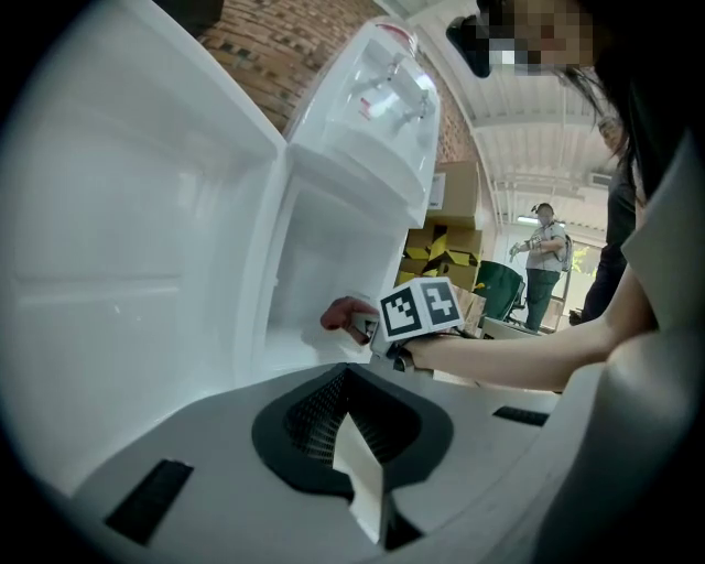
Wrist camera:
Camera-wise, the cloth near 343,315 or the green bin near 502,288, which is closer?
The closer one is the cloth.

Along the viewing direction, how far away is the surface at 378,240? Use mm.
The camera is 371 mm from the surface at 378,240.

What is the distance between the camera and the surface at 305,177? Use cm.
Its depth is about 19.2 cm.

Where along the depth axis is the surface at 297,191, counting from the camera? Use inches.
Approximately 7.7 in.

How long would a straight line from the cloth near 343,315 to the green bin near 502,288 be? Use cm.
They're about 196.8 cm apart.

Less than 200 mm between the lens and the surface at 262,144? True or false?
True.

